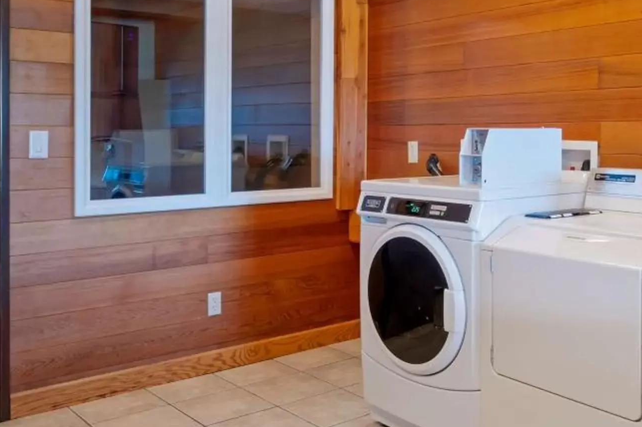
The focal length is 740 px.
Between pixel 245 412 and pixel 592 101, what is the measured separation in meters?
1.99

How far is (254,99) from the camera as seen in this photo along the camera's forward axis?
3.94m

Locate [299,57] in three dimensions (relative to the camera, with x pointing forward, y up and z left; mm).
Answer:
(4111, 877, 110)

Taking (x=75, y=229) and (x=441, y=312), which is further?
(x=75, y=229)

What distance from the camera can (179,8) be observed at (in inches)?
143

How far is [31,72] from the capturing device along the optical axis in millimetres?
3235

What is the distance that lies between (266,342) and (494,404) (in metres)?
1.76

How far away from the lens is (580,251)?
2.20m

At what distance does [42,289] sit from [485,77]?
7.26 feet

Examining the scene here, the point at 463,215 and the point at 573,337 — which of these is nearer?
the point at 573,337

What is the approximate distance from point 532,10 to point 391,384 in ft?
5.70

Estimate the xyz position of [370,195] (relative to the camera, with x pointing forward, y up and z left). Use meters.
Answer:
(3.04, 0.08, -0.21)

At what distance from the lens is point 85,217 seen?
343cm

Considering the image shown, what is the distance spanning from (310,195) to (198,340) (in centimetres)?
97

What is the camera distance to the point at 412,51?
12.8 feet

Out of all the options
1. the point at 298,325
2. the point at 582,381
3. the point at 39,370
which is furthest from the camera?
the point at 298,325

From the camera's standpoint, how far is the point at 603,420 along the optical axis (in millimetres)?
2112

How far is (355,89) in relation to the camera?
414cm

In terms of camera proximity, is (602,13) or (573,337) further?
(602,13)

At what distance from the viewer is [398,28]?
3.99 meters

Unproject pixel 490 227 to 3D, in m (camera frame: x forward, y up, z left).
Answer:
(2.56, -0.05, -0.60)

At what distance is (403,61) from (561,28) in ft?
3.49

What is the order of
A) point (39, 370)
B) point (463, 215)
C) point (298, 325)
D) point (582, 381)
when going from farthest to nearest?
point (298, 325) > point (39, 370) > point (463, 215) > point (582, 381)
